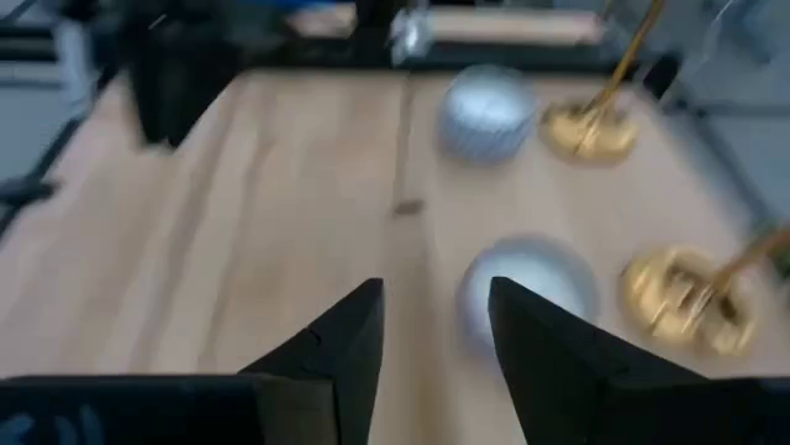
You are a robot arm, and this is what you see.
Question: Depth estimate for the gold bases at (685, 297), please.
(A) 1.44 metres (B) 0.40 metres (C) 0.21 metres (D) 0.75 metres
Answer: C

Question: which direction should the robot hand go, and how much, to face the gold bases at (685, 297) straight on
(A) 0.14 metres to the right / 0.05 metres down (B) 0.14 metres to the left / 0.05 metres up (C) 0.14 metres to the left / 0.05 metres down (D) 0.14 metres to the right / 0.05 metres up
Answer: A

